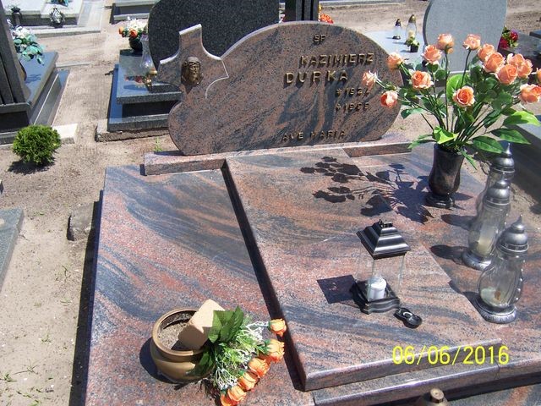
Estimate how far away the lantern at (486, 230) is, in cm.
198.0
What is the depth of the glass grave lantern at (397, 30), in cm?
560.4
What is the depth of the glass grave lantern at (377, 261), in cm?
169.7
